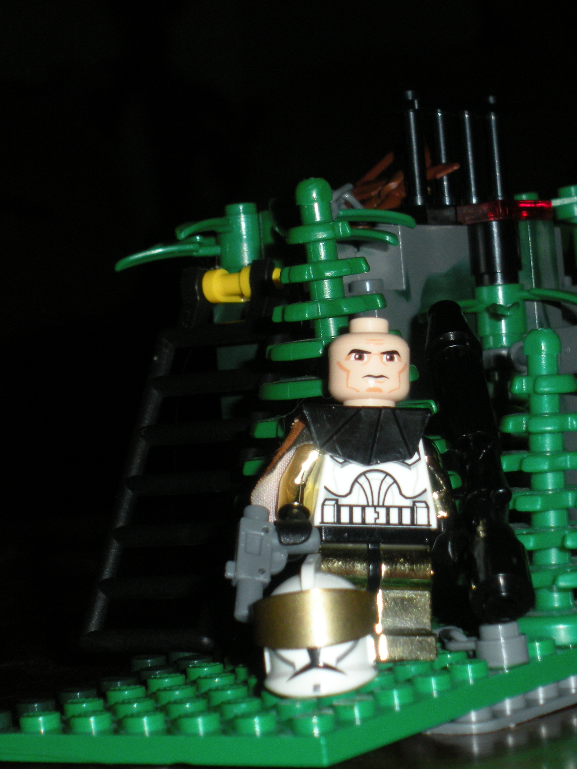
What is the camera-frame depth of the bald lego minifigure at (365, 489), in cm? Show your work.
Edge pixels: (336, 337), (428, 659)
True size across the view ≈ 4.2 cm
Apparent size = √((428 − 336)² + (659 − 337)²) = 335 px
Focal length ≈ 2510 px
Depth = focal length × true size ÷ apparent size = 2510 × 4.2 ÷ 335 = 31.5 cm
